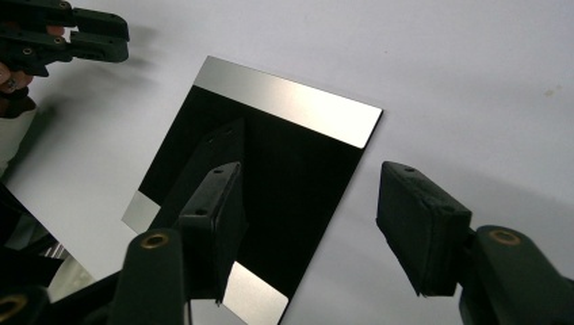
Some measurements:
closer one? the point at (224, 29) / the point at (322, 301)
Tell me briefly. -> That would be the point at (322, 301).
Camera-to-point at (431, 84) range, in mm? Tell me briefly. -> Roughly 181 mm.
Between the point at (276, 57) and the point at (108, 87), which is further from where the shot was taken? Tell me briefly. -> The point at (108, 87) is the farther one.
